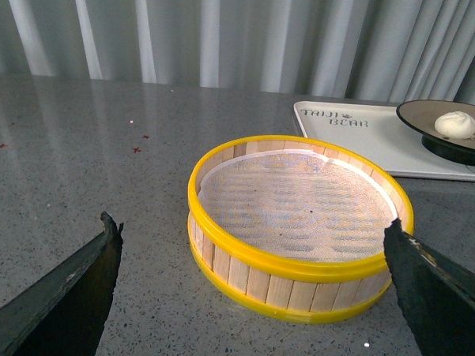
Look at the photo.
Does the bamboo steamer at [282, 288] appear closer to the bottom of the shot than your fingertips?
yes
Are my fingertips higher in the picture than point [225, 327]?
yes
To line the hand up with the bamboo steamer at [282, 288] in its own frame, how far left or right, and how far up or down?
3.9 centimeters to the right; 13.3 centimeters down
